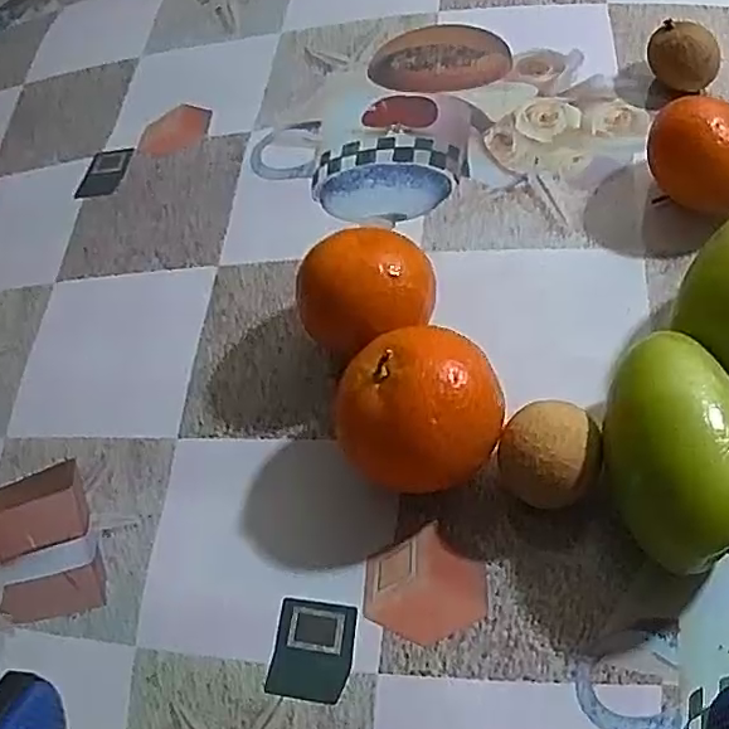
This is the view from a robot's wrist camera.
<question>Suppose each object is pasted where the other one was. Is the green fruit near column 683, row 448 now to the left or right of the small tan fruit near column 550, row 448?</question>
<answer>left</answer>
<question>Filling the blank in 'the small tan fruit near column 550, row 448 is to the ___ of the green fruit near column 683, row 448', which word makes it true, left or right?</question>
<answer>left</answer>
